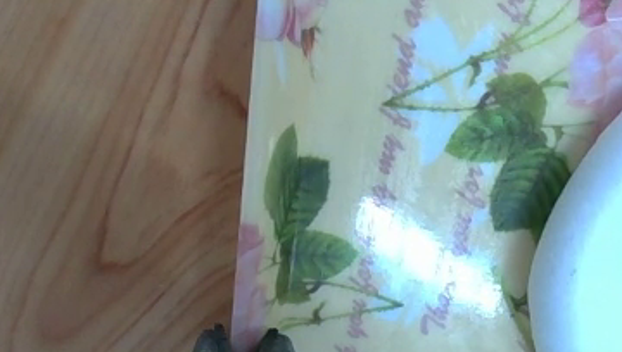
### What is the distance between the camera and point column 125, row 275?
about 5.7 inches

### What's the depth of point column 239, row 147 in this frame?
about 5.5 inches

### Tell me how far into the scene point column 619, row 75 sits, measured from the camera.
about 5.5 inches

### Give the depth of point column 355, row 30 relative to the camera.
about 5.2 inches

